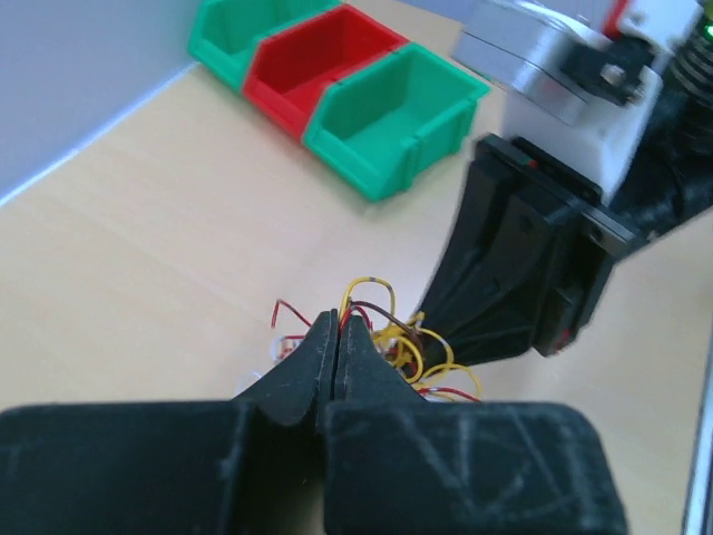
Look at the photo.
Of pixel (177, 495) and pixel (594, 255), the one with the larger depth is pixel (594, 255).
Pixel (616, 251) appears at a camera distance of 6.7 in.
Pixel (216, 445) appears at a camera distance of 1.3 in.
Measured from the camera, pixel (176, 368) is 15.0 in away.
